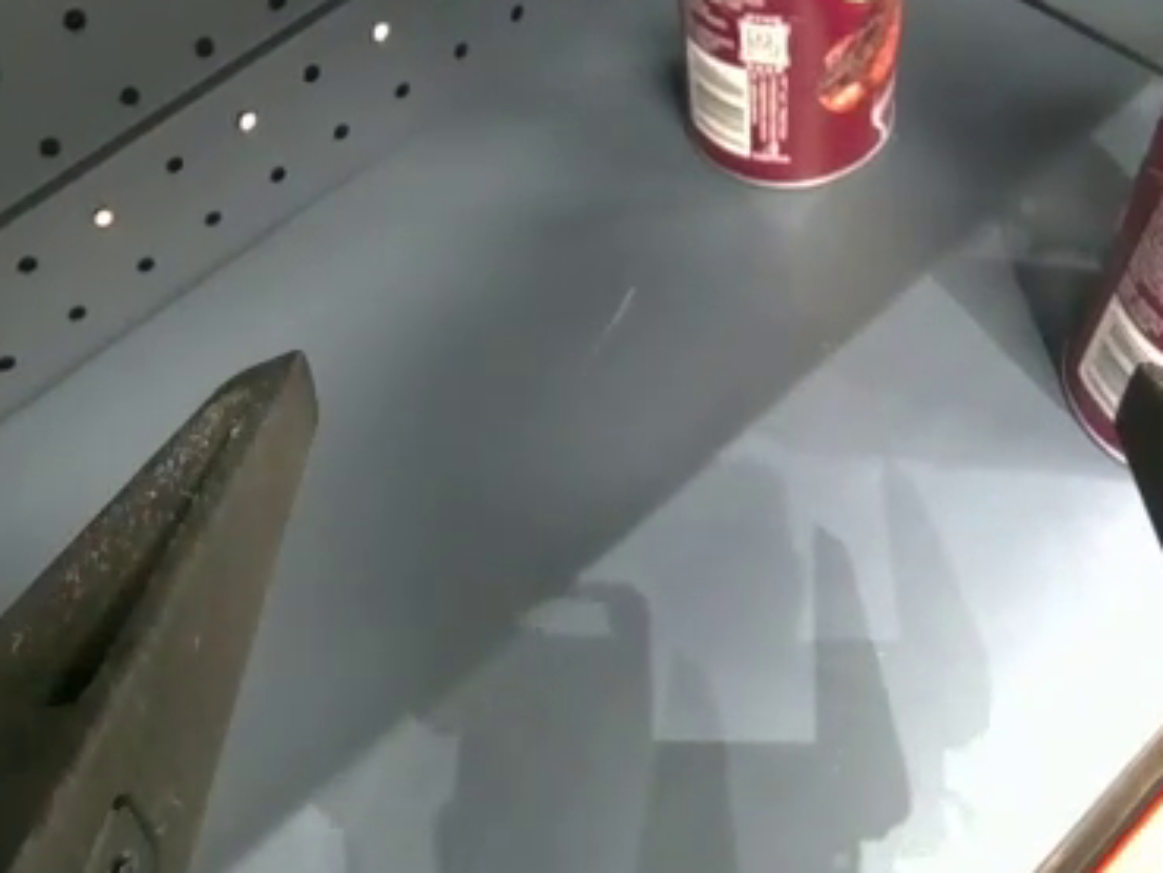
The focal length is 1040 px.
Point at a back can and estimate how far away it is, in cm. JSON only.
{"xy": [792, 23], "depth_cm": 26.8}
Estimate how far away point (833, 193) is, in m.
0.324
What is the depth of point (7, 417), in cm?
31.0
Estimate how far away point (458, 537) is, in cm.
27.6
